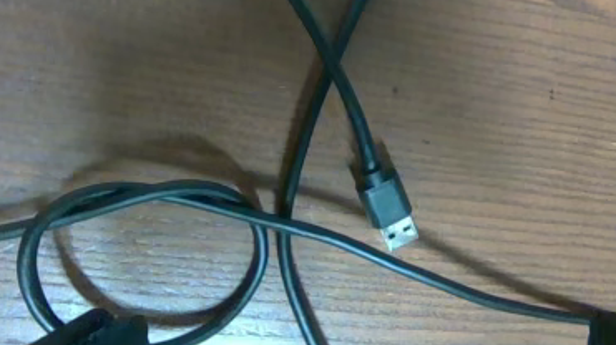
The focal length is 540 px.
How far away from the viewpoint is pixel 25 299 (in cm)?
16.8

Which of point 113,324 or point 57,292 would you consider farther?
point 57,292

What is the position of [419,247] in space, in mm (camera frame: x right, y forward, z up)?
(42, 199, -28)

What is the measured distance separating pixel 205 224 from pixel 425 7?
0.111 metres

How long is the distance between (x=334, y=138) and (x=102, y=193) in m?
0.076

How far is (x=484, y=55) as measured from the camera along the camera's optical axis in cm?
20.1

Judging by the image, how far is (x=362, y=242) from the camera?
0.622ft

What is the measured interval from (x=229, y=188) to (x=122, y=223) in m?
0.035

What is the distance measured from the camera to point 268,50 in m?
0.185

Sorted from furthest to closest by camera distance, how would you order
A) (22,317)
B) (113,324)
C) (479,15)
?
(479,15)
(22,317)
(113,324)

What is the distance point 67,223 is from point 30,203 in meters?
0.014

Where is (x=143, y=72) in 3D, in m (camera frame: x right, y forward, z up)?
(-0.052, 0.178, 0.032)

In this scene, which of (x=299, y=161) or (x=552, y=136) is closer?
(x=299, y=161)

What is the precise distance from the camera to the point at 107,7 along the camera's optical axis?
0.175 meters

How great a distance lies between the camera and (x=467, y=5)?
0.655 feet

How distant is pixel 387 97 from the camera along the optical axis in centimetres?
19.4

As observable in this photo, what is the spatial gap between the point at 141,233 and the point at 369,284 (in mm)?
79

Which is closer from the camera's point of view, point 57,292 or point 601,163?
point 57,292

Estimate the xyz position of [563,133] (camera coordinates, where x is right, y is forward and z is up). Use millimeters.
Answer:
(105, 210, 16)

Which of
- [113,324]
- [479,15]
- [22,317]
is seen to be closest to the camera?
[113,324]

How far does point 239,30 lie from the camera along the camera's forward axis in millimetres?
183

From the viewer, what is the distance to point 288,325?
0.190m

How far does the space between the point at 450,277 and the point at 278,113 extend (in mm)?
89
